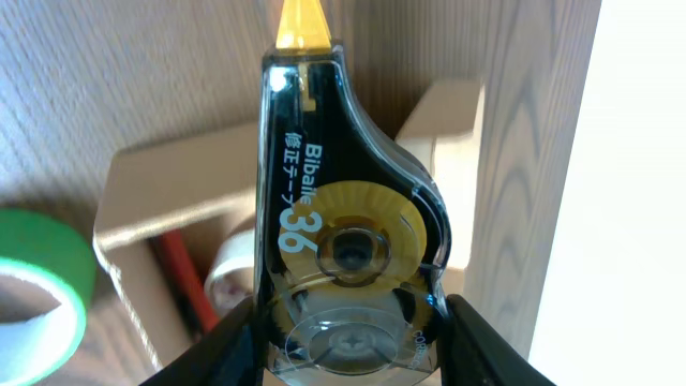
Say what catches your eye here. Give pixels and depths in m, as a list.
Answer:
- box (150, 193): 0.171 m

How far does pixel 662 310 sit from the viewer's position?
43.0cm

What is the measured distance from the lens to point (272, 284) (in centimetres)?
7.7

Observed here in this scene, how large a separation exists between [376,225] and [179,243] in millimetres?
218

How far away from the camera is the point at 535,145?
0.444 meters

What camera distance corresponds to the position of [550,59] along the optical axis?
1.261 feet

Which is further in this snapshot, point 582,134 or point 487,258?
point 487,258

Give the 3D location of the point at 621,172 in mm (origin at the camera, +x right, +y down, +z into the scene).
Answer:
(321, -24, 398)

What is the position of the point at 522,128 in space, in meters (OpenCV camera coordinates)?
(0.215, -0.078, 0.416)

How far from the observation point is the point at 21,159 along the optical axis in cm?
19.5

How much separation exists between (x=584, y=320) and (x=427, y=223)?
609 mm

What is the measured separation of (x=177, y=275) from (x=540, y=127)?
0.434 m

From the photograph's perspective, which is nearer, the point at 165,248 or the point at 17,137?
the point at 17,137

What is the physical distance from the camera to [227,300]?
0.280 meters

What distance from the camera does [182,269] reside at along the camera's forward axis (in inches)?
9.97

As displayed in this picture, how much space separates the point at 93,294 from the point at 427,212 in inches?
10.79

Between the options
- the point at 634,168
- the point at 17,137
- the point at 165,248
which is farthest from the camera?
the point at 634,168

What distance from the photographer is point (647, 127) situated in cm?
35.7
